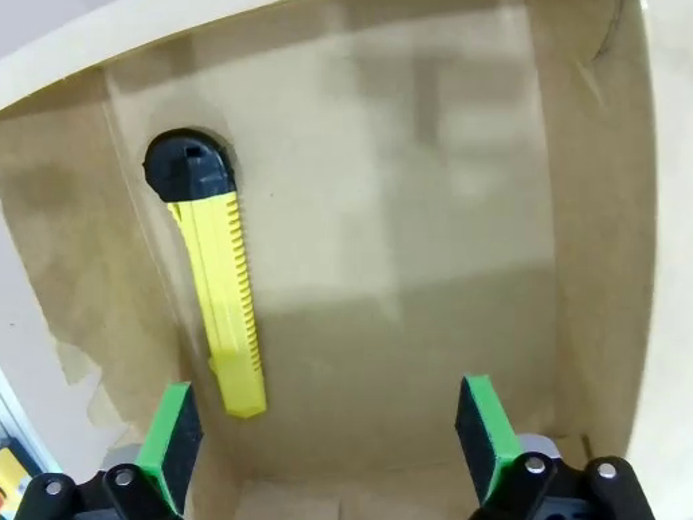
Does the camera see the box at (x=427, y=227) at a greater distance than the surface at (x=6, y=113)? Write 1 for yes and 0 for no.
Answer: 1
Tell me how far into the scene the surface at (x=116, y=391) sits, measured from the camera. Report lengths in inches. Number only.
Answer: 6.3
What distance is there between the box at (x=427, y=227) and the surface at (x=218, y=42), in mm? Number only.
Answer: 114
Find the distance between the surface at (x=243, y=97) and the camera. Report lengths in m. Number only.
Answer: 0.183
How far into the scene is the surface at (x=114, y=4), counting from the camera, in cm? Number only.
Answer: 9.2
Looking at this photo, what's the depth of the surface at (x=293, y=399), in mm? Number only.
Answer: 237
